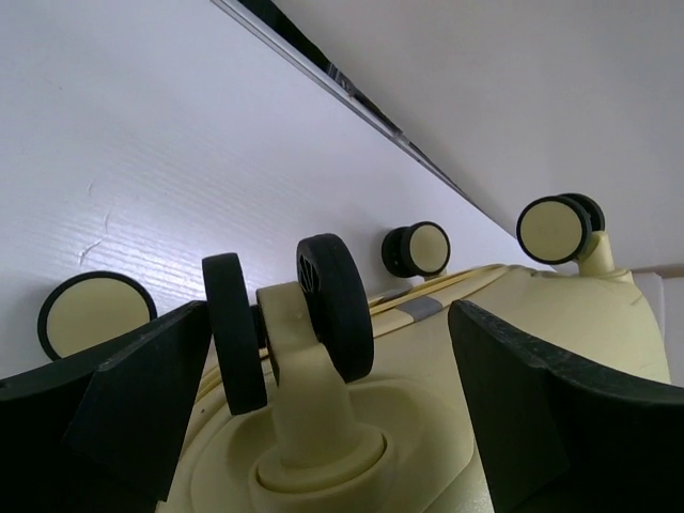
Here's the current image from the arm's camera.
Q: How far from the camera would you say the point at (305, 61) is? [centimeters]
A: 39.8 cm
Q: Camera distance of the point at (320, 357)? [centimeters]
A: 12.1 cm
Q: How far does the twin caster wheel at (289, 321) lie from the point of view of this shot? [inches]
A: 5.1 in
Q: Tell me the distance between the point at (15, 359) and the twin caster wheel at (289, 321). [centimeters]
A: 19.3 cm
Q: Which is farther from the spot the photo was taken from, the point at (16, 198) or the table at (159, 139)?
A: the table at (159, 139)
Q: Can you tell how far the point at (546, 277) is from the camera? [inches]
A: 12.2 in
